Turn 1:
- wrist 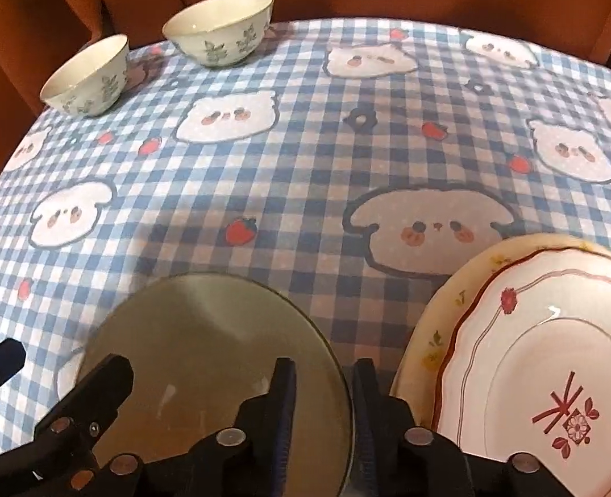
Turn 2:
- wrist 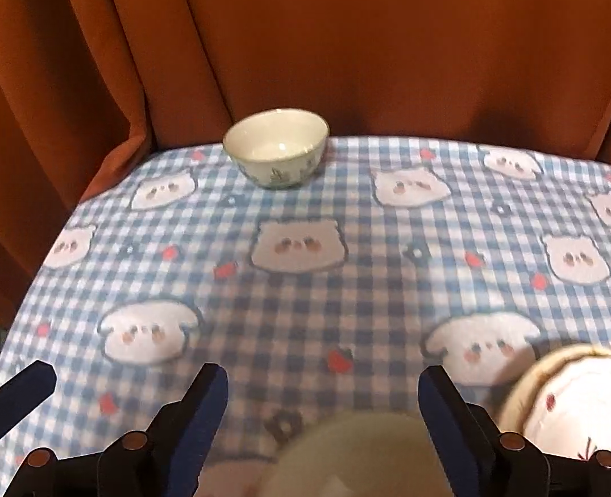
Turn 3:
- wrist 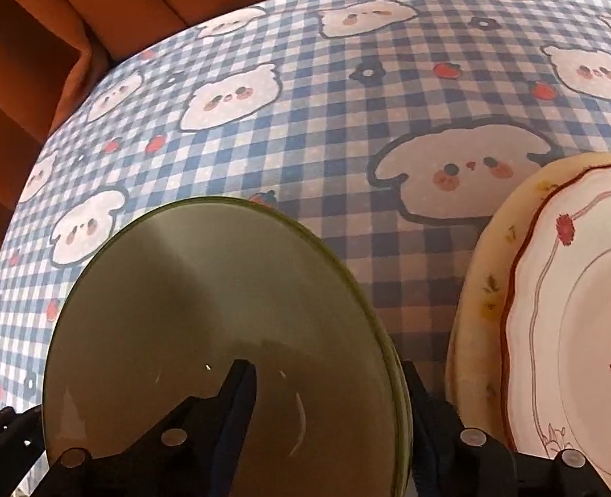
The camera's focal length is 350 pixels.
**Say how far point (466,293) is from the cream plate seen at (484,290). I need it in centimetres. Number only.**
0.7

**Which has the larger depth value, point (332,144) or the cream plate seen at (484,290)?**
point (332,144)

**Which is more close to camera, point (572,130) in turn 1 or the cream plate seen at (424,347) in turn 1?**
cream plate seen at (424,347) in turn 1

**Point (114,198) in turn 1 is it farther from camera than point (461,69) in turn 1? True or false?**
False.

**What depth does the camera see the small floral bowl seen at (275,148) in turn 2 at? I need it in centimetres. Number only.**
44.1

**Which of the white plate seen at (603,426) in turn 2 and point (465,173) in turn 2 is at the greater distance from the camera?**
point (465,173) in turn 2

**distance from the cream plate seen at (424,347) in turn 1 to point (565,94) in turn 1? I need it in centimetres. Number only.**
36.8

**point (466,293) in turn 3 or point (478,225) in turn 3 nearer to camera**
point (466,293) in turn 3

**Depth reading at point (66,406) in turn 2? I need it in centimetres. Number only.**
26.2

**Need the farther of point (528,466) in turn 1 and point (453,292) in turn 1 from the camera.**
point (453,292) in turn 1

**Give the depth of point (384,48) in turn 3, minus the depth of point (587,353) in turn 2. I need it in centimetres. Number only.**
6.0

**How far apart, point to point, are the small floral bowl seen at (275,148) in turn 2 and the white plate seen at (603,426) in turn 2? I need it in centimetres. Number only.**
47.0

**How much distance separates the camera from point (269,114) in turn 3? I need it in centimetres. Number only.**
26.2

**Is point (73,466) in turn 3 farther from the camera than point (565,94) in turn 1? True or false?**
False.

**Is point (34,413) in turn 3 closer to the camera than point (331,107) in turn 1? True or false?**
True.

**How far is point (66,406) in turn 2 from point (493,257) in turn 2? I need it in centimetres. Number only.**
46.9

